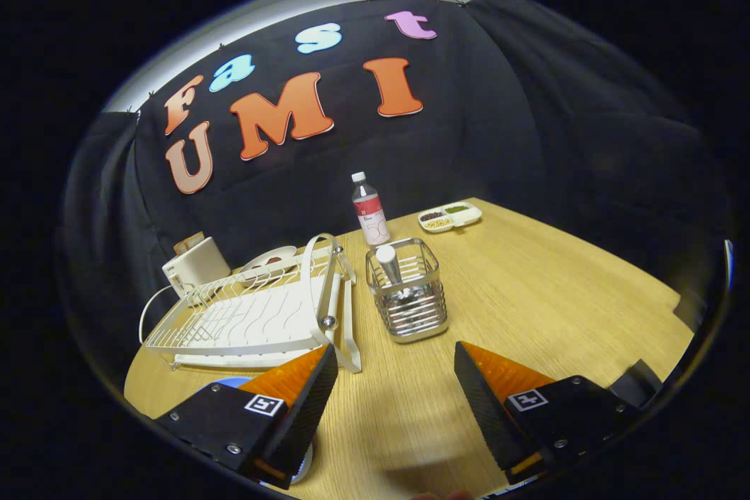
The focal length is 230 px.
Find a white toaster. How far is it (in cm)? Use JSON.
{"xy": [195, 265], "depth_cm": 46.2}
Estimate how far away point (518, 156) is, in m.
0.709
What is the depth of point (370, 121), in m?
0.640
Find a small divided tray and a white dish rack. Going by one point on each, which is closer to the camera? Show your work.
Small divided tray: pixel (450, 217), depth ≈ 55.1 cm
White dish rack: pixel (250, 315), depth ≈ 36.9 cm
Compare the depths: 36.9 < 55.1
Closer to the camera: white dish rack
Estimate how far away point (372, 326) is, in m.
0.280
